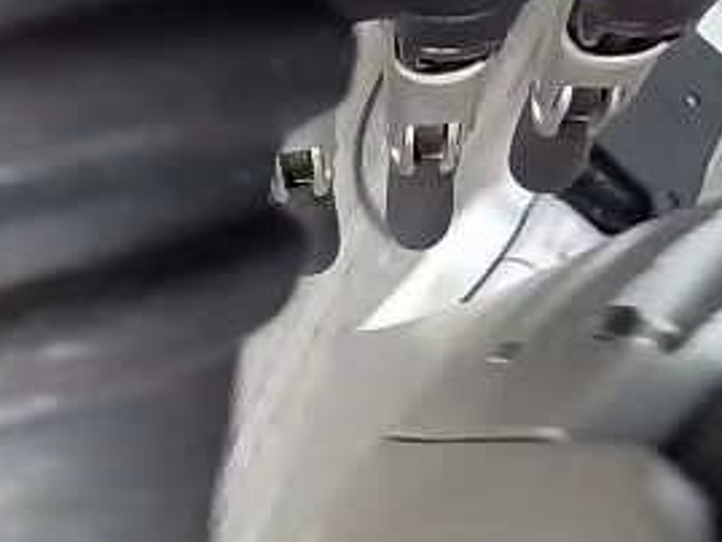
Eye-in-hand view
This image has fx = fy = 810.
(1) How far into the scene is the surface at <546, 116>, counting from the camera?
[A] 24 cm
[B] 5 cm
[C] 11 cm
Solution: A
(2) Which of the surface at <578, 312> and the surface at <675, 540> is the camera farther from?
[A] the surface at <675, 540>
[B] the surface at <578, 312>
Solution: B
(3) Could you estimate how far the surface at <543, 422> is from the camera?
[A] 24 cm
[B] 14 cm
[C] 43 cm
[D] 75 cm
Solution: B
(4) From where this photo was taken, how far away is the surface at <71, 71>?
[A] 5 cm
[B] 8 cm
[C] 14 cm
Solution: A
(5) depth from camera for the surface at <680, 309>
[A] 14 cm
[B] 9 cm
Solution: A
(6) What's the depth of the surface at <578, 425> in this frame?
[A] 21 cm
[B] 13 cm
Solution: B
